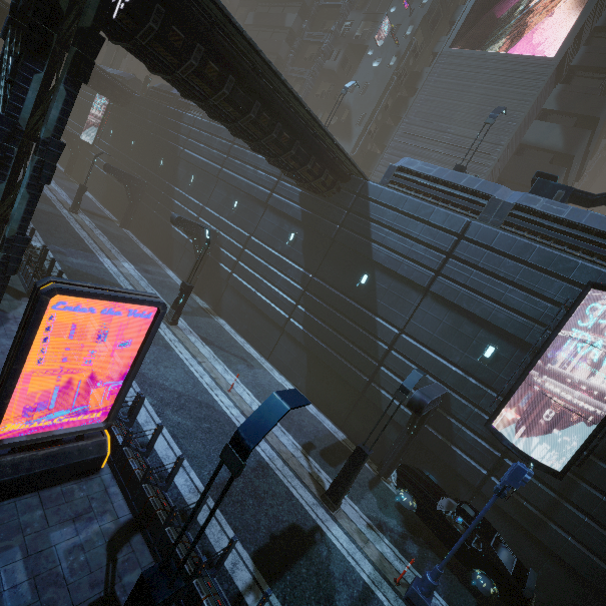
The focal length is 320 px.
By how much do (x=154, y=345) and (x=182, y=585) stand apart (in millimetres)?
11677

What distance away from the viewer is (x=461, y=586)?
10994 mm

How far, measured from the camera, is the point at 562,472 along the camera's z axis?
1119 cm

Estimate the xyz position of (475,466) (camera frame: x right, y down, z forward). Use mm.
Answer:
(7000, 6616, 12994)

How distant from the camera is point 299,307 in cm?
1875

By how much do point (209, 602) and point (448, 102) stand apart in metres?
33.5

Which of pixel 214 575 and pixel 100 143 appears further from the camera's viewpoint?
pixel 100 143

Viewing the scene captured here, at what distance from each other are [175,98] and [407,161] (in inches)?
969

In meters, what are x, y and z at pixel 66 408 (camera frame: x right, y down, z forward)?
(-6.94, 3.09, 9.52)

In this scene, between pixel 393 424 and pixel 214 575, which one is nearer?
pixel 214 575

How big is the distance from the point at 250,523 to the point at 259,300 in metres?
13.1

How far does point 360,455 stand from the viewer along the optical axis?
35.4 feet

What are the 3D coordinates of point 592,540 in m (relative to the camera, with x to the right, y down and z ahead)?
(9.85, 8.07, 10.88)

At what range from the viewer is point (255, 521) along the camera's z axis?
9283mm

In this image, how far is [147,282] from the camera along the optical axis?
841 inches

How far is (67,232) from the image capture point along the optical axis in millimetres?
22229

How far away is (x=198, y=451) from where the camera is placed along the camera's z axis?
10563 mm

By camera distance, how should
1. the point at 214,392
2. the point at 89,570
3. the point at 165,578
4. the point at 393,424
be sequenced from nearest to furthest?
the point at 165,578 → the point at 89,570 → the point at 214,392 → the point at 393,424

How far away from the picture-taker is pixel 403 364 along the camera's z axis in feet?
49.4

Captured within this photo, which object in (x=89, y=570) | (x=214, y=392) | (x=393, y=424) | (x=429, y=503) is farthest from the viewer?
(x=393, y=424)

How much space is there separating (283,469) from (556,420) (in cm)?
1032

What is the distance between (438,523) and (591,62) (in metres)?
33.7

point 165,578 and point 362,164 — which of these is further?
point 362,164
